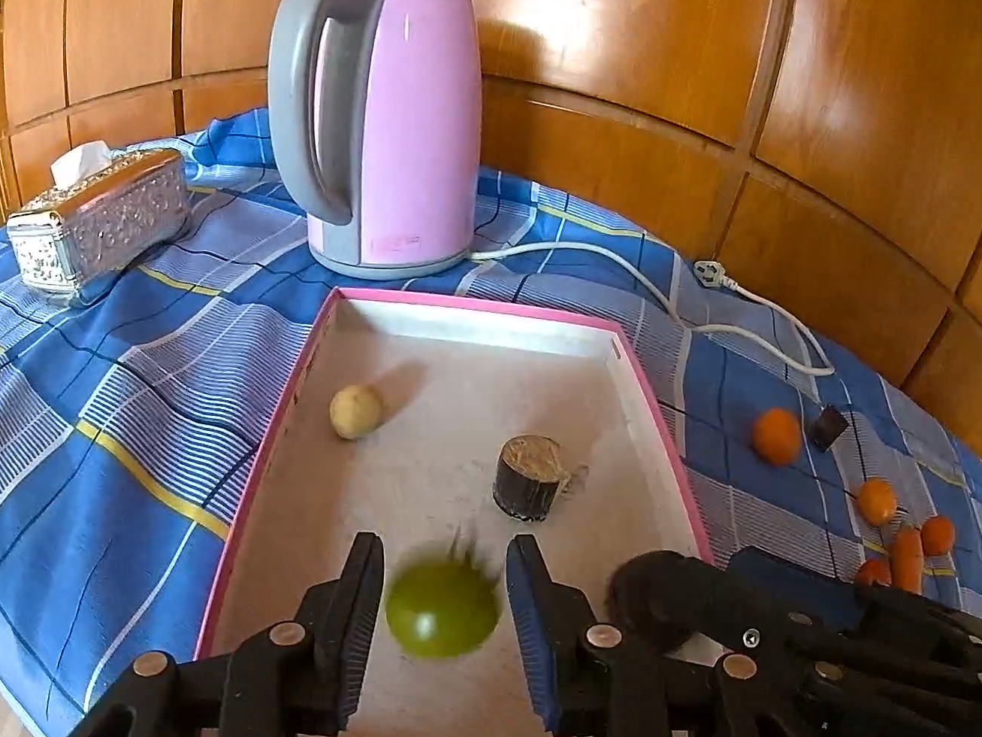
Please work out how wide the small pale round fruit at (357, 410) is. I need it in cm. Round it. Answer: 3 cm
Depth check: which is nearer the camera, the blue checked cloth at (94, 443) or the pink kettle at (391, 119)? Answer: The blue checked cloth
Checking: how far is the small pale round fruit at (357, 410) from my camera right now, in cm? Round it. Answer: 22 cm
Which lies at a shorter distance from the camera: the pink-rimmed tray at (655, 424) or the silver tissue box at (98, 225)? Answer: The pink-rimmed tray
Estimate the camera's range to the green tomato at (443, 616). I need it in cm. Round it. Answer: 13 cm
